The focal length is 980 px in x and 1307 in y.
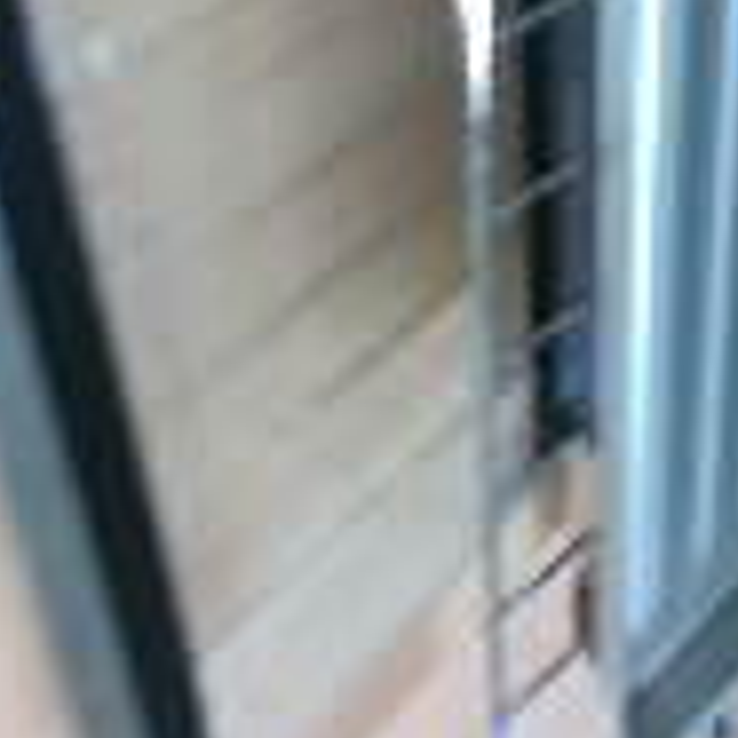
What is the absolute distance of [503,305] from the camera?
33.0cm

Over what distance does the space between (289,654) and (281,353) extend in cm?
8.1

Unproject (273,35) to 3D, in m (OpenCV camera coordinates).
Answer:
(-0.024, -0.063, 0.245)

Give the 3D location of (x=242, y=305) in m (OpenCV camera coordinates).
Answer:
(-0.034, -0.013, 0.262)

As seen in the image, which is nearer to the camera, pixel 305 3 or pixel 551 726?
pixel 305 3

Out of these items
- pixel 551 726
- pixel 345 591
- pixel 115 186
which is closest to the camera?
pixel 115 186

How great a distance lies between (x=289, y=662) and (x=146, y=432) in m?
0.090

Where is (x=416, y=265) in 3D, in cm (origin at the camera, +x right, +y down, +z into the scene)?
(1.5, -2.4, 29.9)

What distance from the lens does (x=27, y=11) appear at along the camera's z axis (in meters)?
0.206

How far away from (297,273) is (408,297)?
44mm

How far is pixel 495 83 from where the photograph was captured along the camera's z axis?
29.7 cm

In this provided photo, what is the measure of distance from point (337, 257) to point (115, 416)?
7.1cm

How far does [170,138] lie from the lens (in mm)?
235

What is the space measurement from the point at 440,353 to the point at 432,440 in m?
0.024

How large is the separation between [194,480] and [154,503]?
12 millimetres

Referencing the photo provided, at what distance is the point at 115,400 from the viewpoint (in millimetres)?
245

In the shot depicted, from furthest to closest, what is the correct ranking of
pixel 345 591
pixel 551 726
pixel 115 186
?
pixel 551 726, pixel 345 591, pixel 115 186

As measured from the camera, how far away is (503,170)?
30.9 cm

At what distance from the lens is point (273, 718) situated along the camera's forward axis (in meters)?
0.318

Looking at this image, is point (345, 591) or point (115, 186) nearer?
point (115, 186)

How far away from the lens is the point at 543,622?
1.374 feet

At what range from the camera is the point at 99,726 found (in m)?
0.269

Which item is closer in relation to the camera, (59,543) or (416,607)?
(59,543)
